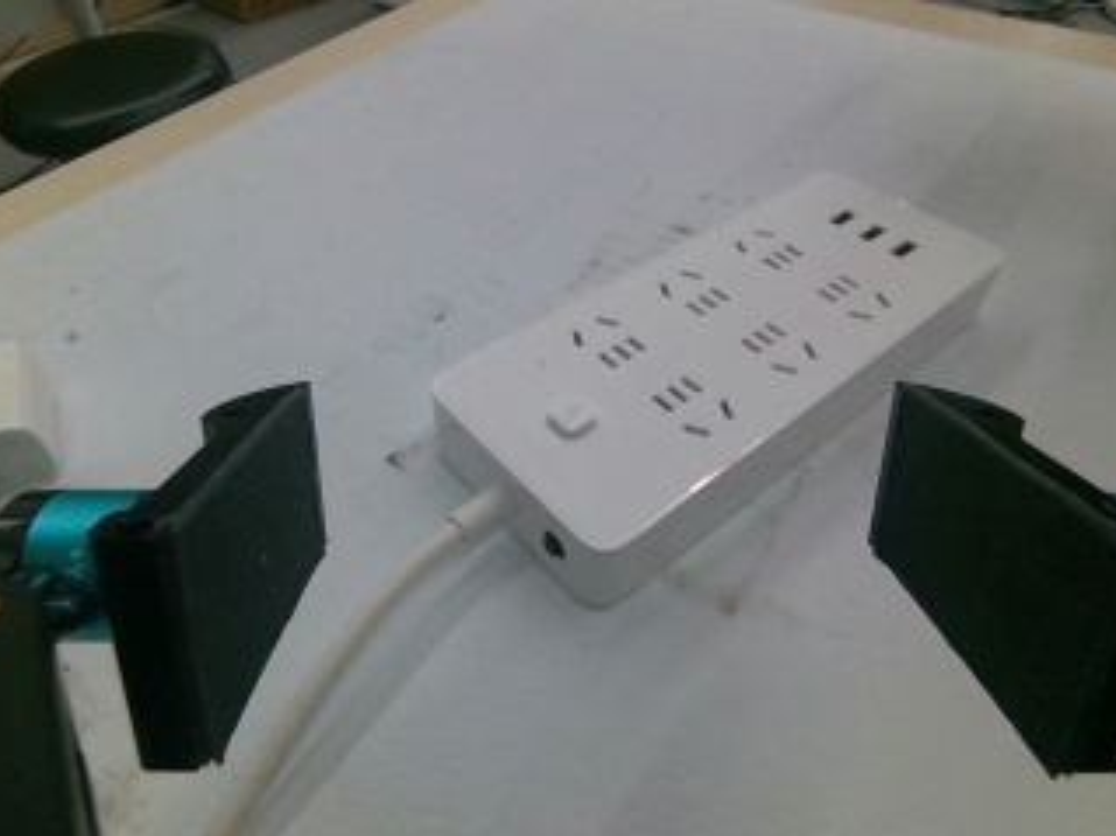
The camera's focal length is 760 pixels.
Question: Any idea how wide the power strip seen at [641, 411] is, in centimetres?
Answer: Best guess: 8.9 centimetres.

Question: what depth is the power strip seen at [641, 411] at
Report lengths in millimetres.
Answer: 234 millimetres from the camera.

